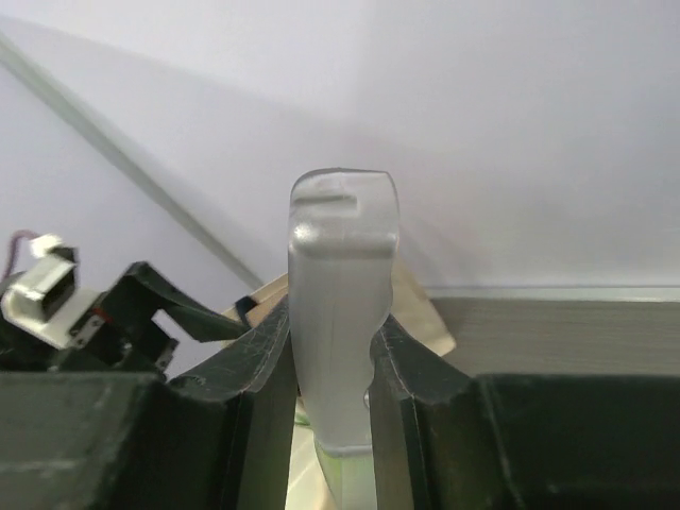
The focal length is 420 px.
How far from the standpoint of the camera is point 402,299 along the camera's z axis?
664mm

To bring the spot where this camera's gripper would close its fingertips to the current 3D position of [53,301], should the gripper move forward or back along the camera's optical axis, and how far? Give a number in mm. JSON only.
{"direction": "forward", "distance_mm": 182}

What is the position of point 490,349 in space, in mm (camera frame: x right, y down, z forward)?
(243, 155, 679)

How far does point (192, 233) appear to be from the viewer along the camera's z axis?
1116 mm

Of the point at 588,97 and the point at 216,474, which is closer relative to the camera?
the point at 216,474

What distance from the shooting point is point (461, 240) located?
718 mm

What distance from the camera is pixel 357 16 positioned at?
494 mm

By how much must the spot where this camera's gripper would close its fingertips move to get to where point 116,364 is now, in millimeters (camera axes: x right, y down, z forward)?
(-200, 81, 222)

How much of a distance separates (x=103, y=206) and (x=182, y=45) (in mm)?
497

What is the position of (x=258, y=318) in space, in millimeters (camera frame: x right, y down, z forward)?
(-146, 112, 733)

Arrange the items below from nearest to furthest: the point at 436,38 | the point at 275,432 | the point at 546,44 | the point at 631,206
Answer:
the point at 275,432 → the point at 546,44 → the point at 436,38 → the point at 631,206

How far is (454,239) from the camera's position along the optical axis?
724 mm

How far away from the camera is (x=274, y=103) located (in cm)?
66.3

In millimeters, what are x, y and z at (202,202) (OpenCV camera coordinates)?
(-346, -130, 1031)

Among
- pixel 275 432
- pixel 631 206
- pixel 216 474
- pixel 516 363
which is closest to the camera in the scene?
pixel 216 474

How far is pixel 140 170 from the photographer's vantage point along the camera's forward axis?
102.5 cm

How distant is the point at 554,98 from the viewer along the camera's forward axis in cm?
46.3

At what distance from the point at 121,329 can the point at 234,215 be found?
0.66m

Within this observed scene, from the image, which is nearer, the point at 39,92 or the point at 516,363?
the point at 516,363

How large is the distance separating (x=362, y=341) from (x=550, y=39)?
445 mm

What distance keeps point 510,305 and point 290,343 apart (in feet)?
2.23

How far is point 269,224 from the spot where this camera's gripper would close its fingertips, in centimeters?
84.0

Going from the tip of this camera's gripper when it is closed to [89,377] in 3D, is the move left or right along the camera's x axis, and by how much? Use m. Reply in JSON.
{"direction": "left", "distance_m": 0.018}

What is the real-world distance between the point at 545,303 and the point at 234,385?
27.68 inches

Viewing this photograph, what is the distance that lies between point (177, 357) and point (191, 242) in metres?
0.30

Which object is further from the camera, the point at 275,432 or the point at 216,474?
the point at 275,432

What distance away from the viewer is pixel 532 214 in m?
0.60
